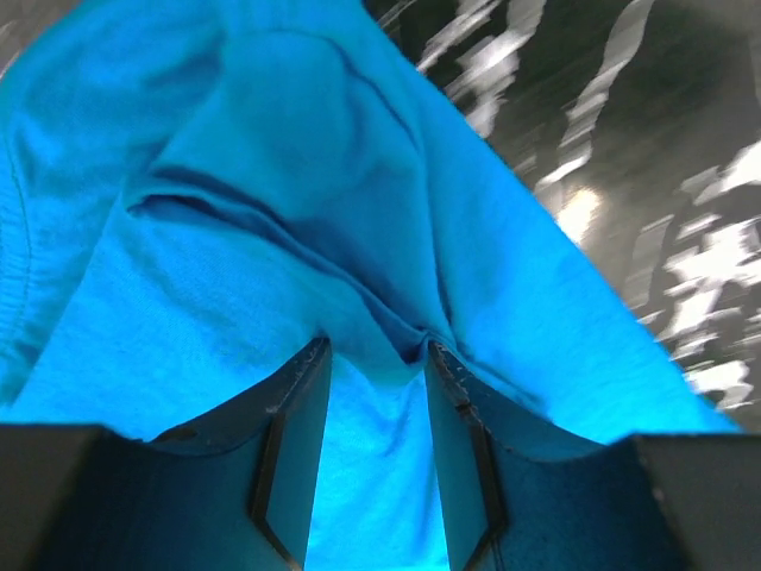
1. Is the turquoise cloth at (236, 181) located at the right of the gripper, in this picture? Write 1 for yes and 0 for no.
0
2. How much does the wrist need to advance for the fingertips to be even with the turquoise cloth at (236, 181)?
1.9 cm
